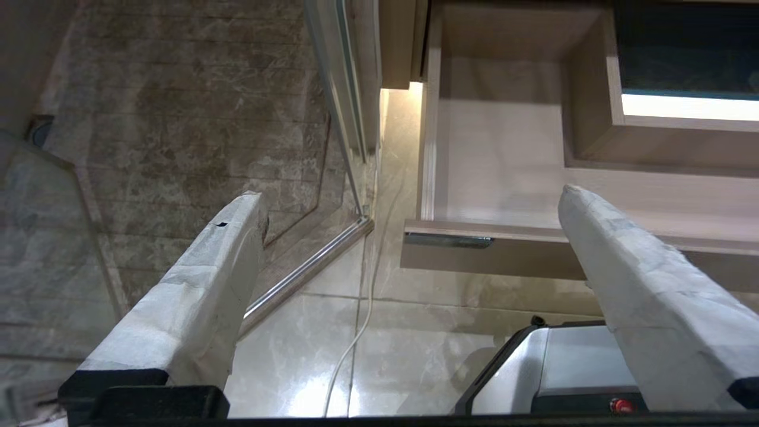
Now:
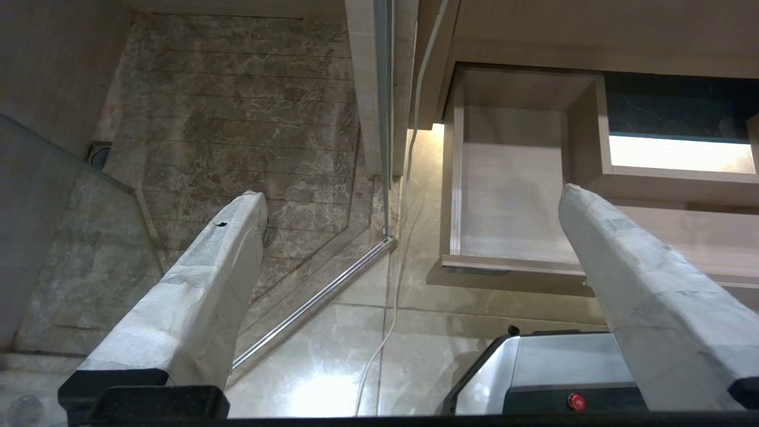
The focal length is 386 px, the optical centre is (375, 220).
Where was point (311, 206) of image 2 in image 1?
[276, 184]
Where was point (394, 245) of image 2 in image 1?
[369, 226]
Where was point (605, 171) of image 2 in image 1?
[615, 121]
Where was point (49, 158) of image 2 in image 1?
out of view
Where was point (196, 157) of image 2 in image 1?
[149, 131]
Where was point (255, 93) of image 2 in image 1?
[217, 61]
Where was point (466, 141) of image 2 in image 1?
[445, 98]
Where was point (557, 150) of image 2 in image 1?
[556, 107]
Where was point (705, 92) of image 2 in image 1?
[735, 39]
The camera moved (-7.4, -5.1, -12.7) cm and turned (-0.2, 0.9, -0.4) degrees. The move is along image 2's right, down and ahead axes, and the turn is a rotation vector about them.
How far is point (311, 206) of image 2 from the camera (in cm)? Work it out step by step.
Same point in image 1: (276, 184)
Lens distortion: small
Without the rotation = (276, 184) rotated by (0.2, -0.9, 0.4) degrees = (270, 182)
Parallax in x = 270 - 311 = -41 px
Pixels from centre = 270 - 375 = -105 px
Depth = (focal length × move right - pixels from centre × move ahead) / parallax = (386 × (-7.4) - (-105) × (-12.7)) / (-41) = (-2856.4 - 1333.5) / (-41) = -4189.9 / (-41) = 102.2 cm
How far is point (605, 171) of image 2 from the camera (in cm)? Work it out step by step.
Same point in image 1: (615, 121)
Lens distortion: small
Without the rotation = (615, 121) rotated by (0.2, -0.9, 0.4) degrees = (608, 122)
Parallax in y = 122 - 171 = -49 px
Pixels from centre = 122 - 220 = -98 px
Depth = (focal length × move down - pixels from centre × move ahead) / parallax = (386 × (-5.1) - (-98) × (-12.7)) / (-49) = (-1968.6 - 1244.6) / (-49) = -3213.2 / (-49) = 65.6 cm
